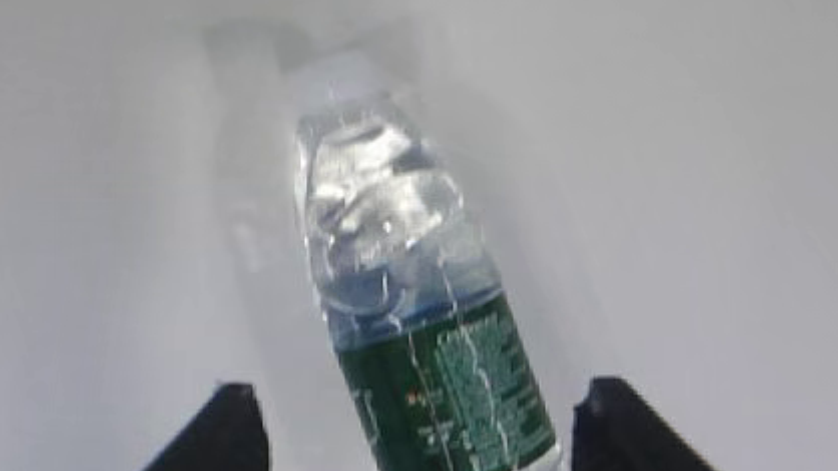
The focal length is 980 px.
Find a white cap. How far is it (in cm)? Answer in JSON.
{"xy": [343, 79], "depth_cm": 32.8}
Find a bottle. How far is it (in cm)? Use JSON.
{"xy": [458, 429], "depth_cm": 30.6}
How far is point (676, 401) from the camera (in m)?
0.374
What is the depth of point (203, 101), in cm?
35.9
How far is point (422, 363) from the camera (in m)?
0.307
